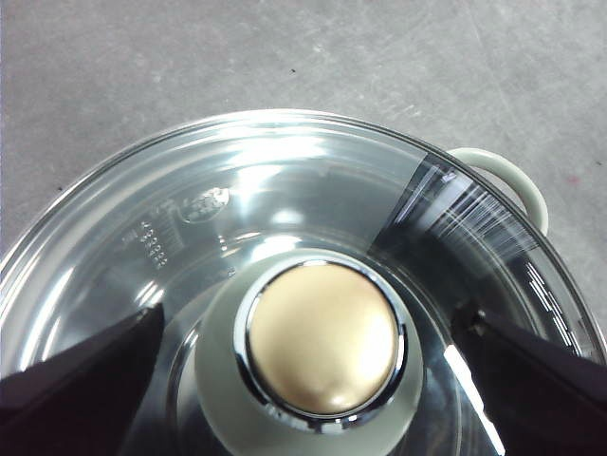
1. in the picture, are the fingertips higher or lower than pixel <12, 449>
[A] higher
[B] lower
A
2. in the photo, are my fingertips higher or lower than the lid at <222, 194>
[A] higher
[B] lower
B
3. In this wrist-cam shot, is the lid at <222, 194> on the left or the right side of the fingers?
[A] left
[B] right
A
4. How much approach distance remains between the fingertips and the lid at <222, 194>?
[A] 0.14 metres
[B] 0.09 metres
B
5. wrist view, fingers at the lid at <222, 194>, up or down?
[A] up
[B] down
A
